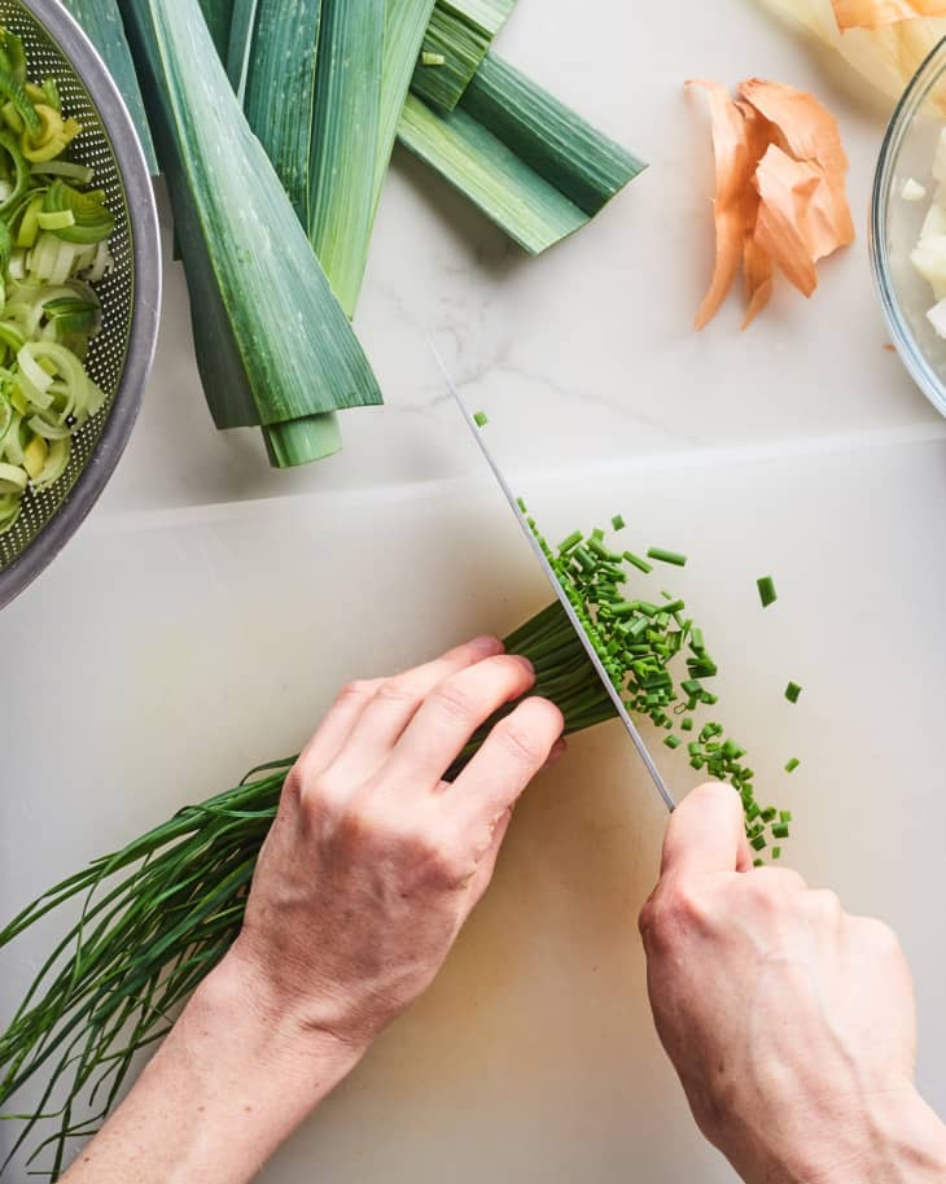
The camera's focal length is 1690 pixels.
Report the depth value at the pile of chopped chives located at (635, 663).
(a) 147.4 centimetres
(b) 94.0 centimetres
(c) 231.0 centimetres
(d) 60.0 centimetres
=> d
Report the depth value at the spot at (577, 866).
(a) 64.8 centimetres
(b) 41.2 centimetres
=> a
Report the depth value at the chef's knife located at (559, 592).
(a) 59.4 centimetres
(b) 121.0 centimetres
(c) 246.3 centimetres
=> a
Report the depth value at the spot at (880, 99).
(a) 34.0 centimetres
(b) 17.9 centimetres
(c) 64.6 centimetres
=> c
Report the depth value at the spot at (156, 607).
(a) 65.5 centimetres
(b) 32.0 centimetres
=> a
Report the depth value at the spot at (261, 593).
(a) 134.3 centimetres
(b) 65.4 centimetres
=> b
